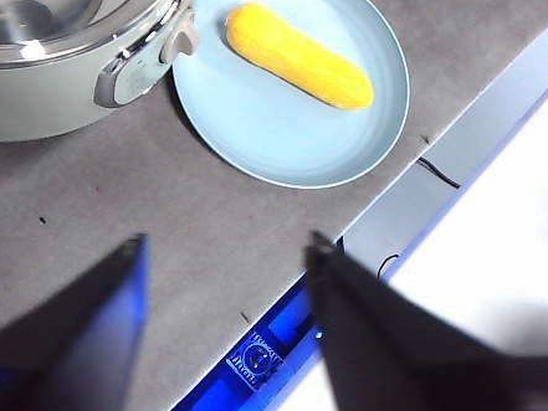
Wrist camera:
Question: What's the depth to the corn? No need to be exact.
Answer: Close to 0.45 m.

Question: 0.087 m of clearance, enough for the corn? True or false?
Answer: True

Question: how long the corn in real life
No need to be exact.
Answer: About 0.13 m.

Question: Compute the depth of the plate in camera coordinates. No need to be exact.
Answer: 0.45 m.

